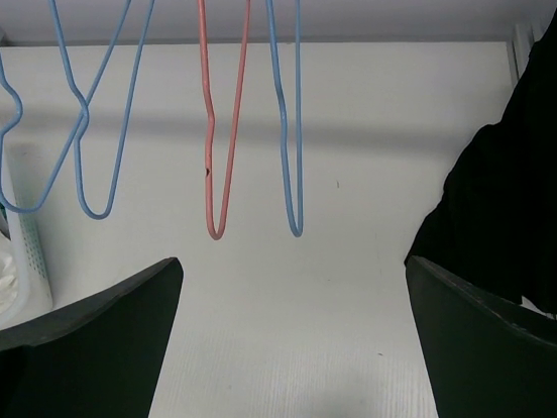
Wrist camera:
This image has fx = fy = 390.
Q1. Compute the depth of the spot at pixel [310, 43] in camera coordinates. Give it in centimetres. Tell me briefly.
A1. Roughly 71.4 cm.

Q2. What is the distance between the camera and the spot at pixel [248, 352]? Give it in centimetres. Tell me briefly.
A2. 49.7 cm from the camera.

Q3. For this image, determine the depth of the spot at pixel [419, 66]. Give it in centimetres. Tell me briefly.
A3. The depth is 65.4 cm.

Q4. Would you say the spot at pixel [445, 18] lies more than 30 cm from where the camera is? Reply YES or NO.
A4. YES

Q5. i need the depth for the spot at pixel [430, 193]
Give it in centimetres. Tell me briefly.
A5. 55.2 cm or so.

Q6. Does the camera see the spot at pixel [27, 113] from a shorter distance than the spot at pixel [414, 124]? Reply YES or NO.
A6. NO

